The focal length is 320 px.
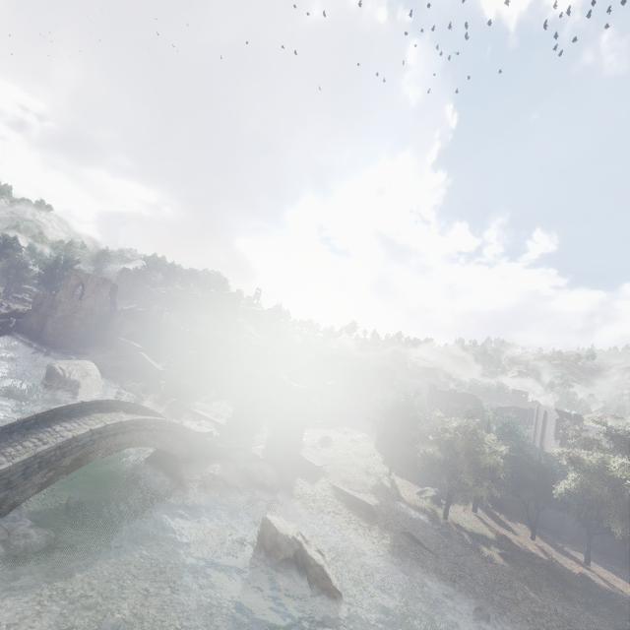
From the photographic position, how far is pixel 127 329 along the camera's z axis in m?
52.6

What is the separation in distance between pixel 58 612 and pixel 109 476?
426 inches

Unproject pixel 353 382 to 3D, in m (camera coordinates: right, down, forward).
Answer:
(8.86, 15.36, 71.75)

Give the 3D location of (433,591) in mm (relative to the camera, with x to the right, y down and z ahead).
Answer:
(6737, 15682, 17891)

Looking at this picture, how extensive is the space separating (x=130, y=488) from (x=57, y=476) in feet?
21.0

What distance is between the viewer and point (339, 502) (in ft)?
78.4

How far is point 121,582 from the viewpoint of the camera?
13.0 meters

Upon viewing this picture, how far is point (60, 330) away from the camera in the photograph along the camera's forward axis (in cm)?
4600

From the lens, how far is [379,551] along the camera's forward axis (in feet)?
65.4

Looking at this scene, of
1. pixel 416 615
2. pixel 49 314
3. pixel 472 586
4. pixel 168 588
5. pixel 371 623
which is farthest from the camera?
pixel 49 314

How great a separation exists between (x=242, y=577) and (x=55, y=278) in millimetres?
83589

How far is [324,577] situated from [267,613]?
9.39 feet

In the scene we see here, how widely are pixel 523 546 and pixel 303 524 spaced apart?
60.1 feet

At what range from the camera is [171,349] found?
196ft

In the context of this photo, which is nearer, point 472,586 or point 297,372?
point 472,586

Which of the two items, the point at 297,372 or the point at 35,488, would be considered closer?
the point at 35,488

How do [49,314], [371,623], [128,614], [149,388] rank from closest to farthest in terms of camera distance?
[128,614]
[371,623]
[149,388]
[49,314]

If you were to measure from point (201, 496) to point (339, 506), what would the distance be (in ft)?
32.9

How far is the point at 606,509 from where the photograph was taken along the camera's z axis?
22734mm

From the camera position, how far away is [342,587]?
55.6ft

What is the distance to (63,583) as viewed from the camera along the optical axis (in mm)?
12094

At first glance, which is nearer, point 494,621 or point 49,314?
point 494,621

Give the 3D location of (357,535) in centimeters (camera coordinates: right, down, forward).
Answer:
(284, 1467, 2091)
